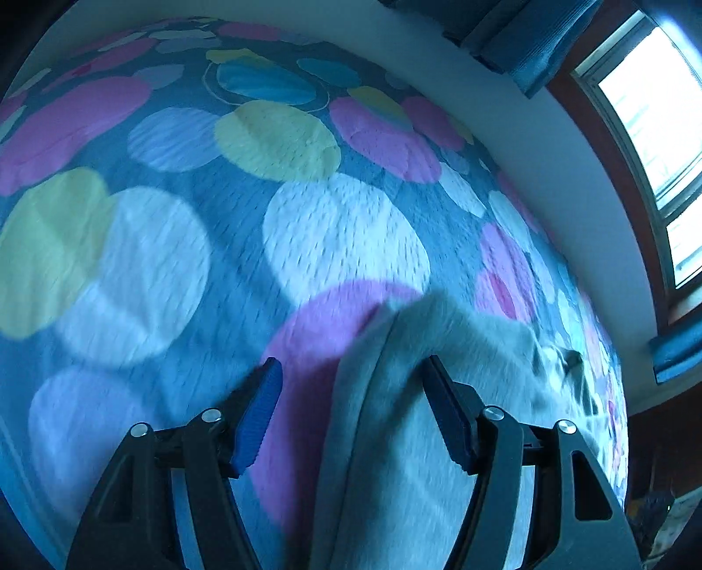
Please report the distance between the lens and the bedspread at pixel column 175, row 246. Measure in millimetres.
105 mm
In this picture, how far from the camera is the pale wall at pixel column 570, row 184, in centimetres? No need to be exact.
39 cm
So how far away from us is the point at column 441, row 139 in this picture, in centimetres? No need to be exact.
33 cm
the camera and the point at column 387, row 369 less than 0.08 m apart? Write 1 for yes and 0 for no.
0
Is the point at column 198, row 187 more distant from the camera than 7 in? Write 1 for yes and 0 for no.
0
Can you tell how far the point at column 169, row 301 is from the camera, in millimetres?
95 mm
